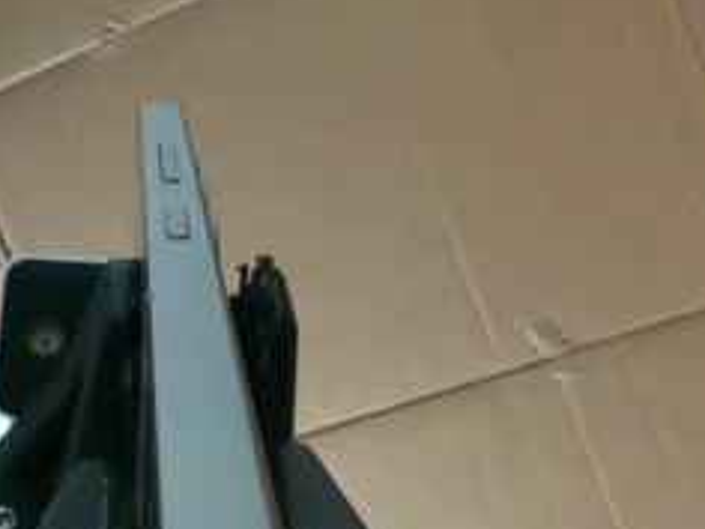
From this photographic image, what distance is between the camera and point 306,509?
8.0cm

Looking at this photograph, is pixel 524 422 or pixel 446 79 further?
pixel 524 422

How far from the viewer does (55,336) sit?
0.217 meters

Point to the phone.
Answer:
[186, 422]

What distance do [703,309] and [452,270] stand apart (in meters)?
0.192

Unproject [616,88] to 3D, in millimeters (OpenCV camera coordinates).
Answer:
(200, -138, 788)

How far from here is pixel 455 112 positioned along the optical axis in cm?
80.3

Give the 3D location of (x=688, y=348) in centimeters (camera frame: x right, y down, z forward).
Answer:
(26.0, 6.4, 83.7)

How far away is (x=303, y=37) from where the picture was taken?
0.795 meters

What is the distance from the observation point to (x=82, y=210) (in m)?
0.846

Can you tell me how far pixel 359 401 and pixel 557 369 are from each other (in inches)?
6.50

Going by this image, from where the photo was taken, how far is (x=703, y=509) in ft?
2.854

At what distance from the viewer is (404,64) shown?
0.796 metres

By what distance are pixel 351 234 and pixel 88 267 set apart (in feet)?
2.022

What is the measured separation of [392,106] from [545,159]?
0.415 feet

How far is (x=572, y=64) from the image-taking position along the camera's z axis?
30.95 inches
